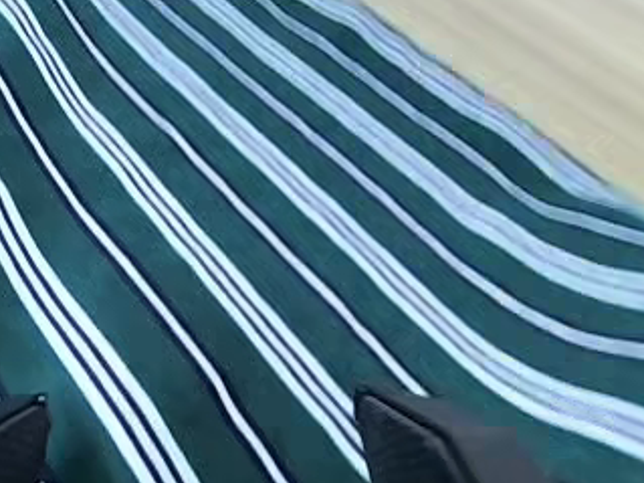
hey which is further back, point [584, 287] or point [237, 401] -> Point [584, 287].
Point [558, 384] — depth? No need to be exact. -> Maybe 14cm.
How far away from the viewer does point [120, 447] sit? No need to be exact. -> Somewhere near 10cm.
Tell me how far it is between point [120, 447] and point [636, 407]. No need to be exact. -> They're about 11cm apart.
